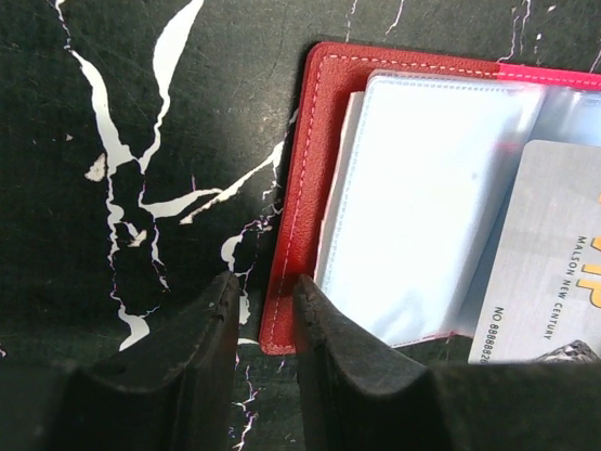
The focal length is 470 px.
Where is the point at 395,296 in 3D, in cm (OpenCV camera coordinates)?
(3.2, 2.4, 15.8)

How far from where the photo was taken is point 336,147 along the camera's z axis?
0.132m

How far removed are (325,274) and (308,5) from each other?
0.075 metres

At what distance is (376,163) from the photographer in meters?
0.132

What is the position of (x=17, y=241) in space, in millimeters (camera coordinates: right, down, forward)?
(-76, 4, 120)

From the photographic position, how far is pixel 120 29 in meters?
0.104

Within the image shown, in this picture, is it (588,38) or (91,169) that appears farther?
(588,38)

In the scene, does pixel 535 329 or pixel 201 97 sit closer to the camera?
pixel 201 97

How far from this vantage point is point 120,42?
0.345ft

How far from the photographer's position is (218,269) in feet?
0.474

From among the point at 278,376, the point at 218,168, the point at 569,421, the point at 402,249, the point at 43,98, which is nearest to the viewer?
the point at 569,421

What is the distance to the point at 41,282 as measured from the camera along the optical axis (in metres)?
0.128

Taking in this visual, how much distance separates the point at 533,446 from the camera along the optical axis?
0.102 ft

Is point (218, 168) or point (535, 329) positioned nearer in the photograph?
point (218, 168)

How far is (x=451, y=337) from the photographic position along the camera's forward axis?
19.5cm

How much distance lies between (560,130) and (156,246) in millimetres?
127

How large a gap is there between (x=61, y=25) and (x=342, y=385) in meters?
0.095

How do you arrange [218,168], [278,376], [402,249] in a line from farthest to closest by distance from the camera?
[278,376] → [402,249] → [218,168]

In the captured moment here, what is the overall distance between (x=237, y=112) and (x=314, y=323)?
2.30 inches

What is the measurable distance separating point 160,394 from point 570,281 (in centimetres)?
13.6

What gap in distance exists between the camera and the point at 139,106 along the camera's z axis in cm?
11.3

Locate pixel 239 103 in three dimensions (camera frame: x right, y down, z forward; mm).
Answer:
(-16, -32, 121)

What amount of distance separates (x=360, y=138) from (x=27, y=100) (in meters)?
0.083
